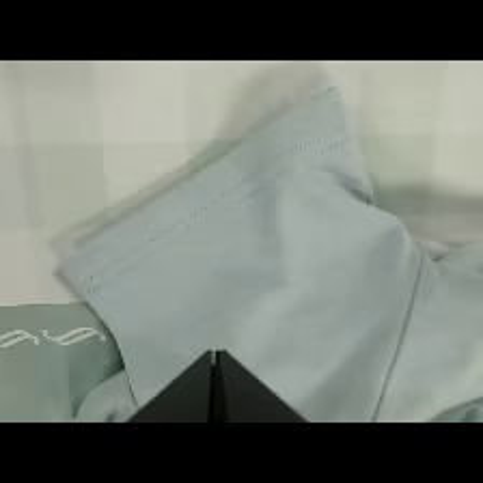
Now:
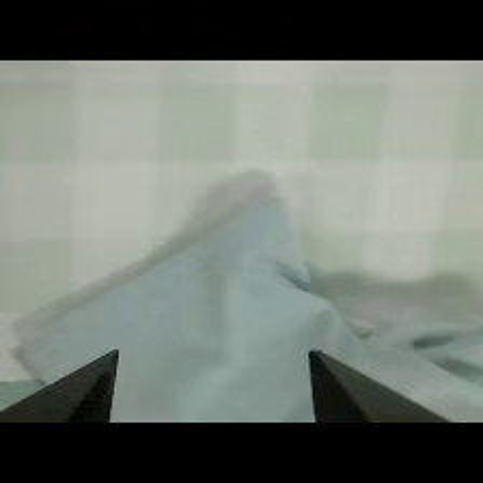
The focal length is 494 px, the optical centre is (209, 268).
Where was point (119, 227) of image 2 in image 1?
[152, 134]
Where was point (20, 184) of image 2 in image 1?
[41, 83]
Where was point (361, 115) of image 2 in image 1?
out of view
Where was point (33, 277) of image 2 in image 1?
[60, 190]
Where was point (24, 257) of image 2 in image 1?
[49, 169]
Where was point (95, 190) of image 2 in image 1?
[125, 91]
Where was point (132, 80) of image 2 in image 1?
out of view
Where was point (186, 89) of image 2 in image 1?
out of view
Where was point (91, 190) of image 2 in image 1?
[120, 91]
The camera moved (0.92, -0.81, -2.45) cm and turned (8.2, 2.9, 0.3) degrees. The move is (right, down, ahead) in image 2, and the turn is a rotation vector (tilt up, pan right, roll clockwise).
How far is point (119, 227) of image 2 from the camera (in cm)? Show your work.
Same point in image 1: (152, 134)
Lens distortion: small
Corrected for the turn = (152, 134) rotated by (-8.2, -2.9, -0.3) degrees = (128, 207)
Parallax in y = 207 - 227 = -20 px
Pixels from centre = 207 - 268 = -61 px
Depth = (focal length × move down - pixels from centre × move ahead) / parallax = (494 × (-0.81) - (-61) × (-2.45)) / (-20) = (-400.14 - 149.45) / (-20) = -549.59 / (-20) = 27.5 cm
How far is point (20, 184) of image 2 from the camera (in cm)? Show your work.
Same point in image 1: (41, 83)
Lens distortion: small
Corrected for the turn = (41, 83) rotated by (-8.2, -2.9, -0.3) degrees = (20, 158)
Parallax in y = 158 - 184 = -26 px
Pixels from centre = 158 - 268 = -110 px
Depth = (focal length × move down - pixels from centre × move ahead) / parallax = (494 × (-0.81) - (-110) × (-2.45)) / (-26) = (-400.14 - 269.5) / (-26) = -669.64 / (-26) = 25.8 cm
